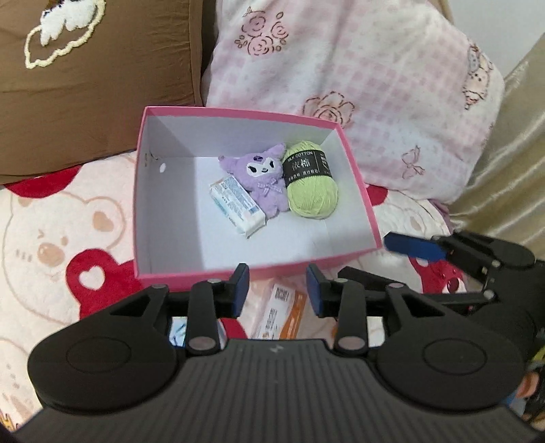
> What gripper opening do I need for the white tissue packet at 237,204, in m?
I'd estimate 0.046m.
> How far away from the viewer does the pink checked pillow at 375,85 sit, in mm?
I'd estimate 355mm.
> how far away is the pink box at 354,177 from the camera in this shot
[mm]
It's 351mm away.
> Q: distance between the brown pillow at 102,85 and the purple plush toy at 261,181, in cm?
Approximately 26.7cm.
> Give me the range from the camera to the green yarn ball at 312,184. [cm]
Close to 35.6cm.
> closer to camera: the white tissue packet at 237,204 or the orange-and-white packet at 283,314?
That's the orange-and-white packet.
